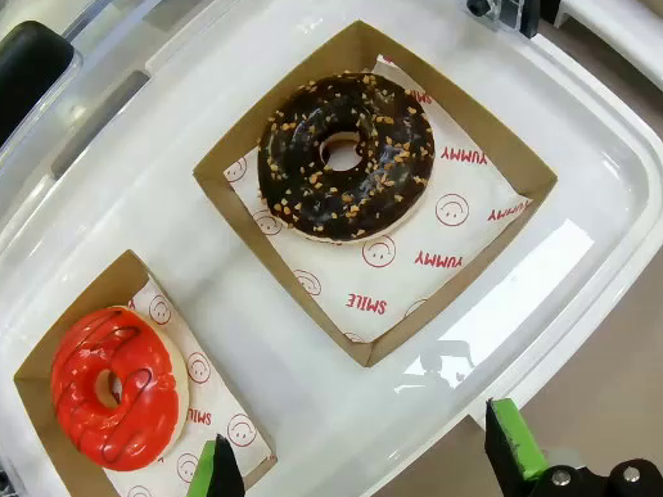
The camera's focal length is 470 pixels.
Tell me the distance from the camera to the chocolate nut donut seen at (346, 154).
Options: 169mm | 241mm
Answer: 241mm
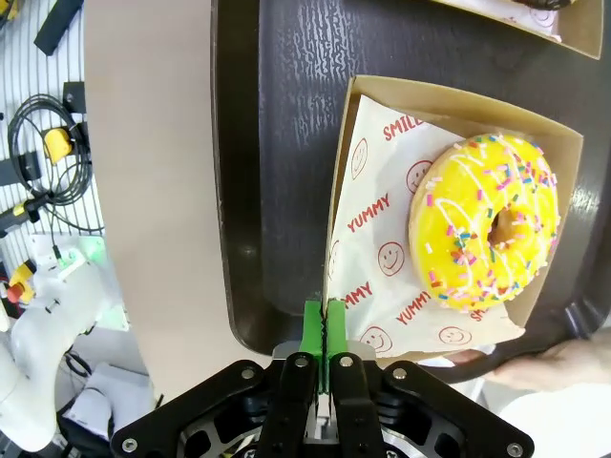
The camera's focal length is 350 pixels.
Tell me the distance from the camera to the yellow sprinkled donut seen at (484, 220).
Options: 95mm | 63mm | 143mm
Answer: 143mm
